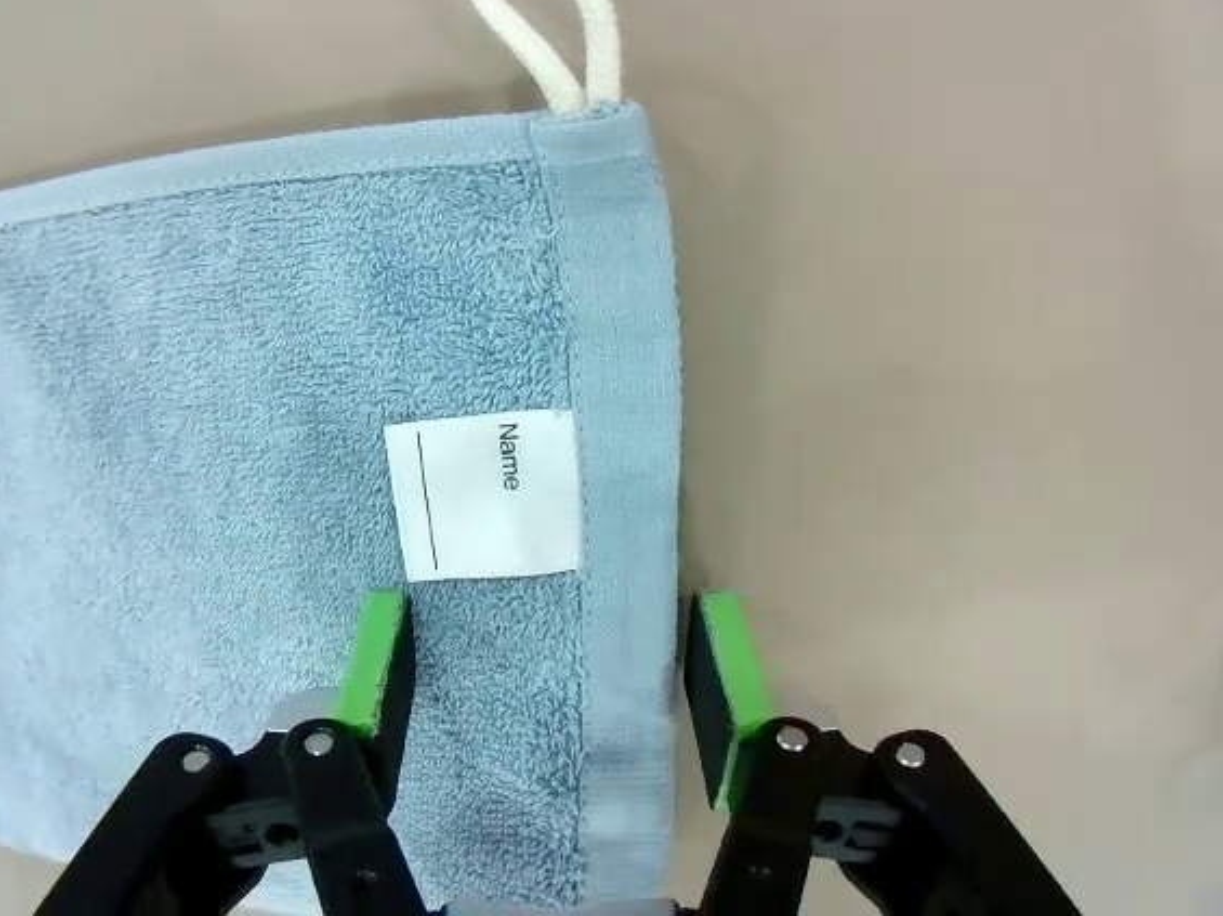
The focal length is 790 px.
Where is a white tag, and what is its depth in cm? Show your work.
Location: (483, 496)
Opposite edges: (395, 506), (578, 489)
Size in pixels = √((578 − 395)² + (506 − 489)²) = 184 px
True size ≈ 3.4 cm
Depth = focal length × true size / size in pixels = 790 × 3.4 / 184 = 14.6 cm
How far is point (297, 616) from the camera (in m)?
0.152
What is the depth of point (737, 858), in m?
0.080
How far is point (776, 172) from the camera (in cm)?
13.4
